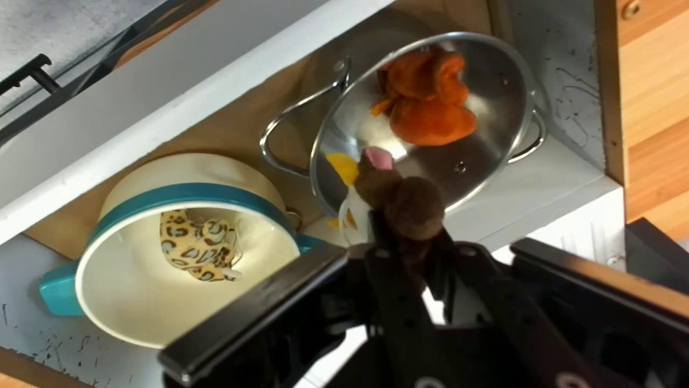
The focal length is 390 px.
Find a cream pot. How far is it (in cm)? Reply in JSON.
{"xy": [134, 306], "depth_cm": 24.9}
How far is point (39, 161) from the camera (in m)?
0.176
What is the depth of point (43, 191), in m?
0.160
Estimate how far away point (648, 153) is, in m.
0.191
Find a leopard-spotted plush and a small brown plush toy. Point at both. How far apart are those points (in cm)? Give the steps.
Leopard-spotted plush: pixel (197, 248), depth ≈ 24.4 cm
Small brown plush toy: pixel (415, 207), depth ≈ 14.2 cm
Difference in the image plane ≈ 11.9 cm
Depth difference = 24.4 - 14.2 = 10.2 cm
Straight-line distance = √(difference in the image plane² + depth difference²) = √(11.9² + 10.2²) = 15.7 cm
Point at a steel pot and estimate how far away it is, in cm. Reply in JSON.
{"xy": [487, 156], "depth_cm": 24.3}
